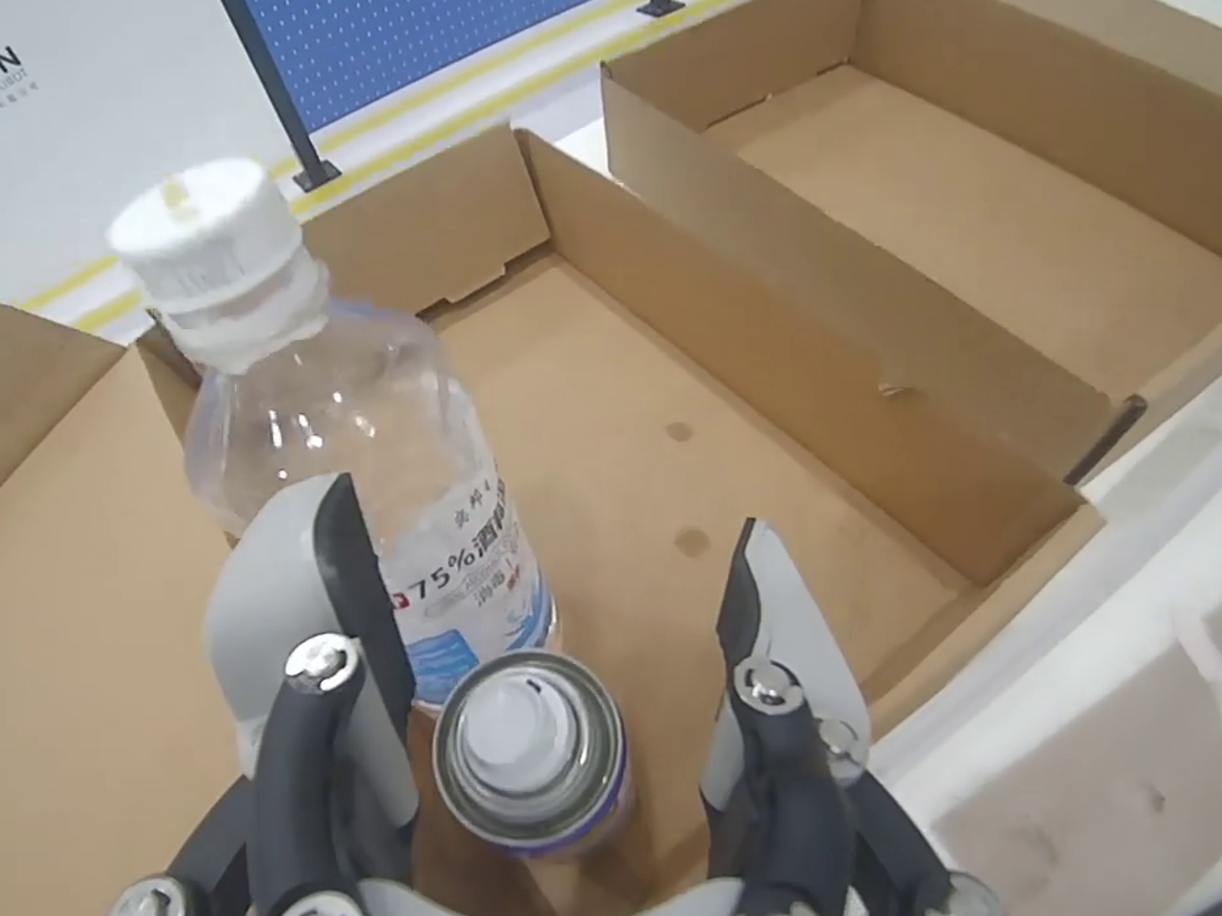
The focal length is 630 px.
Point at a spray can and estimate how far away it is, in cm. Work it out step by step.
Location: (529, 768)
Opposite edges: (431, 762), (628, 747)
Span in the image = sqrt((628 - 431)**2 + (762 - 747)**2) = 198 px
True span ~ 4.3 cm
Depth = focal length * true span / span in the image = 630 * 4.3 / 198 = 13.7 cm
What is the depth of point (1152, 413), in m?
0.205
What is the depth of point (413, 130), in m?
2.017
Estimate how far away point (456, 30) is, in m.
1.999
